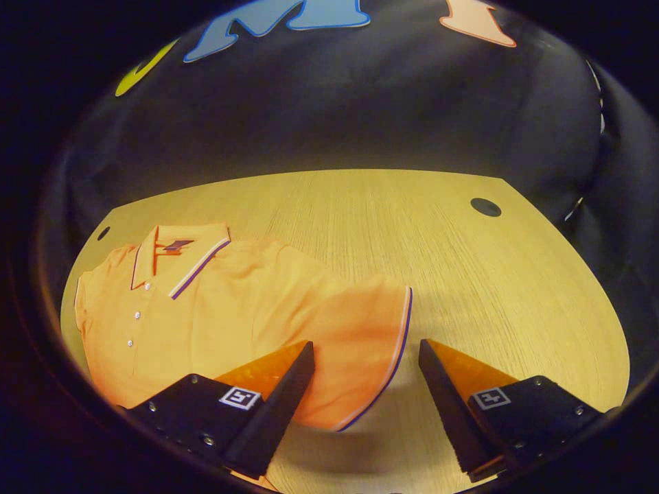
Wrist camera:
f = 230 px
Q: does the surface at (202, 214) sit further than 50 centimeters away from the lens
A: No
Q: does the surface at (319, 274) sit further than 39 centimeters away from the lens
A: No
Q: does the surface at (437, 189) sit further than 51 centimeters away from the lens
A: No
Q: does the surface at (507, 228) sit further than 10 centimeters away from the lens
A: Yes
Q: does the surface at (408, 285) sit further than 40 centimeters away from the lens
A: No
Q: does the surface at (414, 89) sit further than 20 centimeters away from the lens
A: Yes
